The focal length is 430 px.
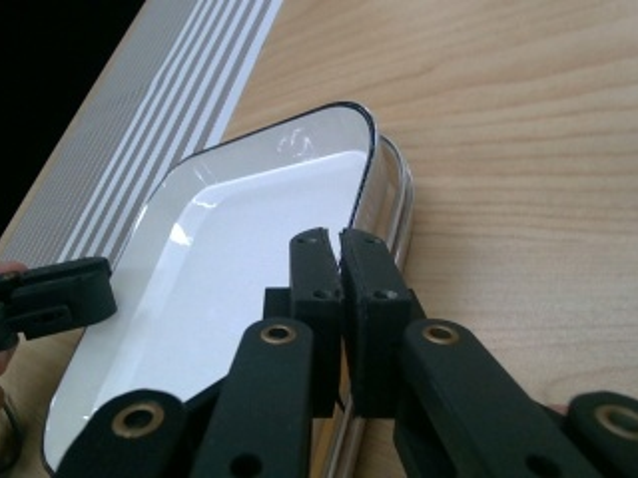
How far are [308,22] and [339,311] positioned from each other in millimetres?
255

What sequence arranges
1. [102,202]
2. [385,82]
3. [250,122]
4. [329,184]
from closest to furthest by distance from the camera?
[329,184] < [385,82] < [250,122] < [102,202]

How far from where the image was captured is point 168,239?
23.0cm

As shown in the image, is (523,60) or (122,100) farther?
(122,100)

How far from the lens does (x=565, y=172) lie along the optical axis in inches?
5.42

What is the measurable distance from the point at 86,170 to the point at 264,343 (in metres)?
0.393

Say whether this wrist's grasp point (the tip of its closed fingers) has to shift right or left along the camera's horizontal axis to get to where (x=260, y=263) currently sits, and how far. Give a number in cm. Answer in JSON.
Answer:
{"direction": "left", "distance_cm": 2.9}

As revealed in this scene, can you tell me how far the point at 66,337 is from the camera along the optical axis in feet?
0.893

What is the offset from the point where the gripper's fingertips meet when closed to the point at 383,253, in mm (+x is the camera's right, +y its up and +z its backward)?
(10, 3, 23)

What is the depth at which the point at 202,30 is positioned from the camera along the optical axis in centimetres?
38.9

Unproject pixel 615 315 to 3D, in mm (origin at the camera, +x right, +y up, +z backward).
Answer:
(75, -19, -113)

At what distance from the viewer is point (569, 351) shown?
11.4cm

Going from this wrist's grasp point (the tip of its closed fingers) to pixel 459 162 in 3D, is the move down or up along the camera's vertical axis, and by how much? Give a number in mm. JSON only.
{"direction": "up", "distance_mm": 35}

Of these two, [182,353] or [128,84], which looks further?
[128,84]

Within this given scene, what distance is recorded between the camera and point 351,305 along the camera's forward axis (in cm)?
8.0

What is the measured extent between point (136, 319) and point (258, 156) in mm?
101

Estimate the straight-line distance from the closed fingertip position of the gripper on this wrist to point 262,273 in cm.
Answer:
7.6

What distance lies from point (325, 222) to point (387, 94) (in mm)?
72

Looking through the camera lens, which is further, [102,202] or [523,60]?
[102,202]

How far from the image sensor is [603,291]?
117 millimetres

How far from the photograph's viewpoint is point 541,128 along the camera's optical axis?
0.150m

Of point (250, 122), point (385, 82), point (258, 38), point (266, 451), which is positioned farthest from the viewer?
point (258, 38)

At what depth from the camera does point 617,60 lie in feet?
0.479

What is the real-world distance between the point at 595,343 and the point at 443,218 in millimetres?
60

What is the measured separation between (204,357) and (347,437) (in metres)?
0.094

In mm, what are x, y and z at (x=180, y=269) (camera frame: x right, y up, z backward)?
(-71, -16, -218)

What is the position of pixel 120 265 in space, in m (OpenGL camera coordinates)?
(-0.103, -0.014, -0.219)
